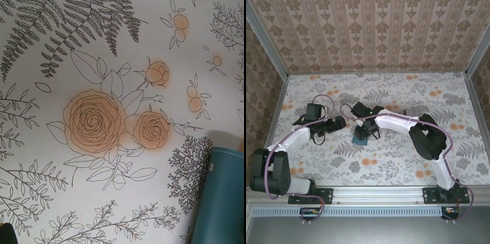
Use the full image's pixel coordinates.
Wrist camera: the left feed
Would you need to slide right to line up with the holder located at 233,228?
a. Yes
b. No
a.
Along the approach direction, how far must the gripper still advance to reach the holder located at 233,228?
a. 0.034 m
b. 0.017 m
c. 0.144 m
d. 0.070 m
d.
